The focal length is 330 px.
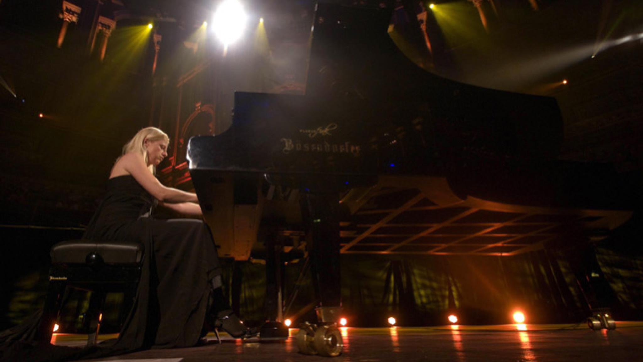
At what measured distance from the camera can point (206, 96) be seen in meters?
7.69

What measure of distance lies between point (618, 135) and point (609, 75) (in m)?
1.15

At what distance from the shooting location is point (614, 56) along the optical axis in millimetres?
5473

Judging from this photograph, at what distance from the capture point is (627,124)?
5039 mm

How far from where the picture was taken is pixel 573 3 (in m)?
6.05

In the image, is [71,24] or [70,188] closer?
[70,188]

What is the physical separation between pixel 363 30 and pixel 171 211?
4685 mm

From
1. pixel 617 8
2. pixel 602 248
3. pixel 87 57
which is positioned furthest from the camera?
pixel 87 57

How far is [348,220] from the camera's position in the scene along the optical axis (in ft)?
7.68

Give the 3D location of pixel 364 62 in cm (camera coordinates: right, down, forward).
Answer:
(25, -67, 187)

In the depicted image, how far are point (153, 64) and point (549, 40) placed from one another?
8966mm

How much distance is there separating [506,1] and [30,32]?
32.5 feet

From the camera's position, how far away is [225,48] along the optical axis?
8500 millimetres

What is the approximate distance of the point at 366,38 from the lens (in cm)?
190

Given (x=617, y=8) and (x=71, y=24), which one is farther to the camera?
(x=71, y=24)

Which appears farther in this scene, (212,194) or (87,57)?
(87,57)

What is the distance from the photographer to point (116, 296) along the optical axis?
5.11 m

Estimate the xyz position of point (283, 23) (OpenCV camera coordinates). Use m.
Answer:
(-1.05, -4.31, 9.00)

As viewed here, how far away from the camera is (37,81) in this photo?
21.7 ft

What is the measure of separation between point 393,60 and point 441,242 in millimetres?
2081

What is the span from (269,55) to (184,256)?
8286 millimetres

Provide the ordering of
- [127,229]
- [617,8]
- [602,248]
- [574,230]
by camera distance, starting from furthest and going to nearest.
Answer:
[617,8], [602,248], [574,230], [127,229]

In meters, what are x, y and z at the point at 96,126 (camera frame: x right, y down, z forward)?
(-4.70, -1.14, 6.88)
